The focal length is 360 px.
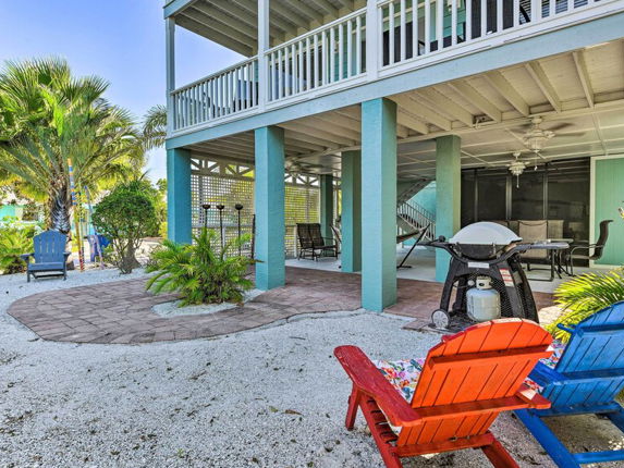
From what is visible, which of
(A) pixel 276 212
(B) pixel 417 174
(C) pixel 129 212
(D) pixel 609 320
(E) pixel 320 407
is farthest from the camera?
(B) pixel 417 174

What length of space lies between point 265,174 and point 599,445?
194 inches

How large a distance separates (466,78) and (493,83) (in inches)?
17.9

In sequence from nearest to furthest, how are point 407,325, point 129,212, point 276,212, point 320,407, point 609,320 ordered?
1. point 609,320
2. point 320,407
3. point 407,325
4. point 276,212
5. point 129,212

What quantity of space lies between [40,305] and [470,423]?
550 cm

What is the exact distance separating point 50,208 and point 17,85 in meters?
2.93

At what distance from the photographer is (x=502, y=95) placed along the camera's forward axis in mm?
4448

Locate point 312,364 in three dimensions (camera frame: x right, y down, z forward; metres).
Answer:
(0.00, 1.05, 2.92)

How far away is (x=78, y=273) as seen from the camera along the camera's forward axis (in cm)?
783

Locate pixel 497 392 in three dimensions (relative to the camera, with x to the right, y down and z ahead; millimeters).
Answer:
(736, 629, 1421)

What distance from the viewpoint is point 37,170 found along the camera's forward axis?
9237mm

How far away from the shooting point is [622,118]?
5.47 m

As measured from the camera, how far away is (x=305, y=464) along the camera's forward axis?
1.72m

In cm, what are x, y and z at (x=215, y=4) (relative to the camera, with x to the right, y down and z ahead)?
(-170, -403, 643)

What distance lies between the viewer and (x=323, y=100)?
4965 millimetres

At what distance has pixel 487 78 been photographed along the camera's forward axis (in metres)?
4.01

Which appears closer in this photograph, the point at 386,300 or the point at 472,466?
the point at 472,466

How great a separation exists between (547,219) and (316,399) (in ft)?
32.1

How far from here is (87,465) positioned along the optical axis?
1738mm

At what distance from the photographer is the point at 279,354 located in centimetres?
314

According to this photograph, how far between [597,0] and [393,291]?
139 inches

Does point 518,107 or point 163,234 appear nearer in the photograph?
point 518,107

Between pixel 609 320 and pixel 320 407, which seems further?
pixel 320 407
